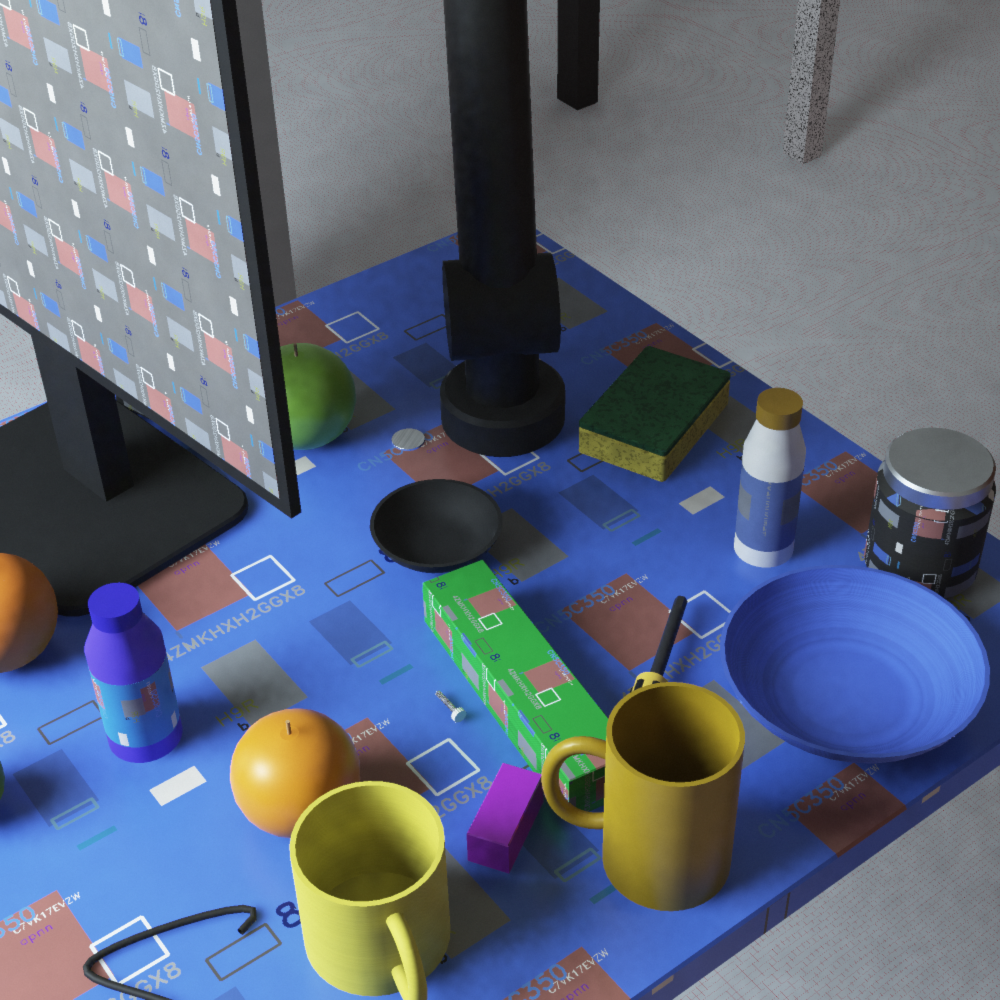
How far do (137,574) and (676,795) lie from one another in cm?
45.8

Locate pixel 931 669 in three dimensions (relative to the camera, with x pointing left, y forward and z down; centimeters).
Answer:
(-28.1, 108.8, 11.0)

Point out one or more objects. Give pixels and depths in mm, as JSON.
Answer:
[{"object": "sponge", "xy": [654, 413], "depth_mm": 1264}]

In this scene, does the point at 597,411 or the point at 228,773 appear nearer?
the point at 228,773

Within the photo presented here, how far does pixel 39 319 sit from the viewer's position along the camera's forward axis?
3.710 ft

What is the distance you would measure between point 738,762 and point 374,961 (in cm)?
22.4

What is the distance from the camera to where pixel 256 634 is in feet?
3.737

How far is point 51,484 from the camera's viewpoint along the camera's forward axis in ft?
4.096

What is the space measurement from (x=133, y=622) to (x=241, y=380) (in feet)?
0.526

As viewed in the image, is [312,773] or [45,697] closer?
[312,773]

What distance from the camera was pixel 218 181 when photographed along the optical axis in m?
0.873

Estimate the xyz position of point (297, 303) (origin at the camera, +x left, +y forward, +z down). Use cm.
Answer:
(17.5, 144.2, -17.0)

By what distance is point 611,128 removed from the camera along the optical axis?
345.4cm

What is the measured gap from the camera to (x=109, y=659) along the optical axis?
0.998 m

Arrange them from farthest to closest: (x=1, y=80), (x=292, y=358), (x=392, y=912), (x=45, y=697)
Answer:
(x=292, y=358) → (x=45, y=697) → (x=1, y=80) → (x=392, y=912)

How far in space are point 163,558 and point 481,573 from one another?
0.767 ft

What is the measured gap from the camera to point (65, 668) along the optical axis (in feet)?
3.669

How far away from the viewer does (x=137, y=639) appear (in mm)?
1000
